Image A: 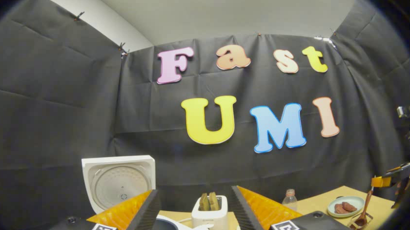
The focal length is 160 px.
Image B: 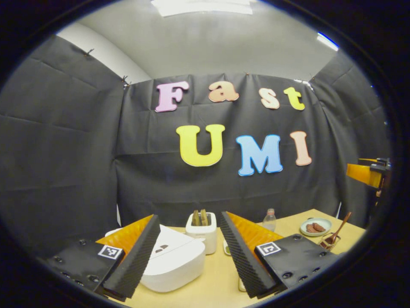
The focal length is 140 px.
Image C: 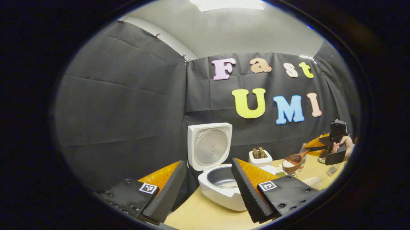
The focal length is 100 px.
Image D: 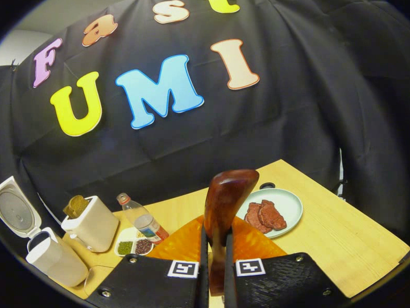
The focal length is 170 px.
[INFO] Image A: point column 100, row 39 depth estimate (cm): 95
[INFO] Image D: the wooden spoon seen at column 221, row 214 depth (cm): 10
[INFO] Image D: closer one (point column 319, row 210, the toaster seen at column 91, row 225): point column 319, row 210
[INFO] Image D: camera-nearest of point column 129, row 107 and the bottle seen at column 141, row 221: bottle seen at column 141, row 221
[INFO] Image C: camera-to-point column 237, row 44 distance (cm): 196
